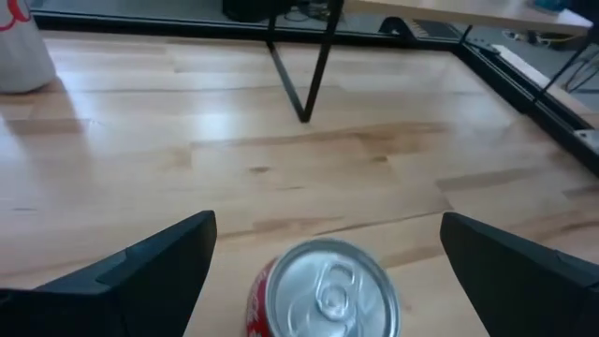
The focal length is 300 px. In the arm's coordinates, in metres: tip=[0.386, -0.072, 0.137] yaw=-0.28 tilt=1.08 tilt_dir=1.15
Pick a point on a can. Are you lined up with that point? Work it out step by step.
Can: at (28, 71)
Going straight down, the gripper lands at: (263, 331)
Error right in the image ≈ -0.275 m
Error up in the image ≈ 0.235 m
Image right, in the arm's axes = (cos(yaw), sin(yaw)) = (cos(-0.28), sin(-0.28)) = (0.961, -0.276)
Image up, in the arm's axes = (-sin(yaw), cos(yaw)) = (0.276, 0.961)
Move = error right · image right + error up · image up = -0.275 · (0.961, -0.276) + 0.235 · (0.276, 0.961) = (-0.199, 0.302) m
Target = tip + move = (0.386, -0.072) + (-0.199, 0.302) = (0.187, 0.230) m
Length of the move = √((-0.199)² + 0.302²) = 0.362 m
Lined up (within 0.02 m)? 0.362 ≥ 0.02, so no
